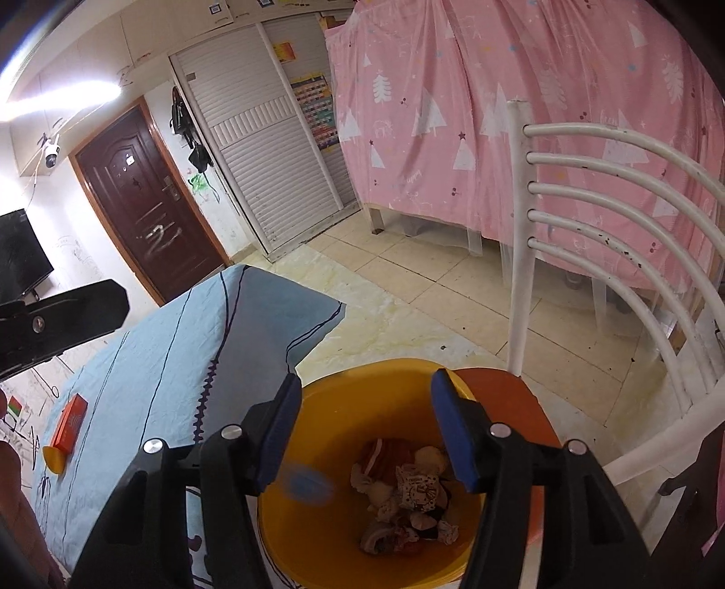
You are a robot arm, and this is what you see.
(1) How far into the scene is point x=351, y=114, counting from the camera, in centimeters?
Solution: 137.1 centimeters
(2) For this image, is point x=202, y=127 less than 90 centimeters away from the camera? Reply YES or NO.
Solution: NO
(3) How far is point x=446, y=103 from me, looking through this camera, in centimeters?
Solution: 92.4 centimeters
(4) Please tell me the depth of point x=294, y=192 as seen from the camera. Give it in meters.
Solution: 2.063 meters
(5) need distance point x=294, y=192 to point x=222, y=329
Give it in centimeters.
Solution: 210.9 centimeters
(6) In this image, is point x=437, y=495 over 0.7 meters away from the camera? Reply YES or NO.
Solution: NO
